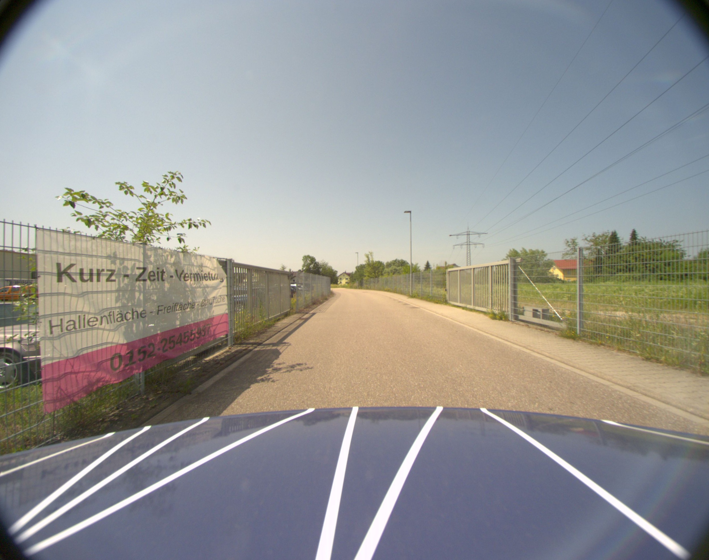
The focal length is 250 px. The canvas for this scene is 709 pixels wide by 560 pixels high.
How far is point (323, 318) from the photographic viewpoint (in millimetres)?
11247

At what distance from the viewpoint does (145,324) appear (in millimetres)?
3476

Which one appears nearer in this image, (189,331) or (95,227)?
(95,227)

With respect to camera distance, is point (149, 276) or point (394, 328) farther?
point (394, 328)

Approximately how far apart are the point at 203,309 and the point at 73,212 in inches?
90.0

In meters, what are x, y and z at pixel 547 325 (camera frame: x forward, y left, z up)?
(7.07, -5.43, -1.20)

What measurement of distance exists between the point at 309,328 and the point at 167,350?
5376 millimetres

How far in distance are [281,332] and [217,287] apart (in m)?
3.43

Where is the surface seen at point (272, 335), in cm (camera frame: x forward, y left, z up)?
(786, 264, -165)

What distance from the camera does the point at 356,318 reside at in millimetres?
10951

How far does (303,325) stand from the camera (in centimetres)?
983

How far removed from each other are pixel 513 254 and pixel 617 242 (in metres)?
28.7

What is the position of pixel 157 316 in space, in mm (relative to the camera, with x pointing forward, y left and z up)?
(3672, 2920, -501)

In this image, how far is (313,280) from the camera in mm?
17397

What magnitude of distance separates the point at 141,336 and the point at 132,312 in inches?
15.7

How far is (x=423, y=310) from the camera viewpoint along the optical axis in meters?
12.8

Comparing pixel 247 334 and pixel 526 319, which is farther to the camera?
pixel 526 319

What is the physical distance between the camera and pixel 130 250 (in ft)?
12.4

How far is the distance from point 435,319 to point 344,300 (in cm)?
1223

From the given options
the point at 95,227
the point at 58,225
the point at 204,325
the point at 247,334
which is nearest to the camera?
the point at 58,225

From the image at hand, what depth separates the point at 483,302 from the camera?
10.4 meters

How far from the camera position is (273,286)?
9909 mm

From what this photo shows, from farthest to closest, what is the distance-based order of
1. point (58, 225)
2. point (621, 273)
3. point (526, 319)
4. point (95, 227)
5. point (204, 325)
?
1. point (621, 273)
2. point (526, 319)
3. point (204, 325)
4. point (95, 227)
5. point (58, 225)
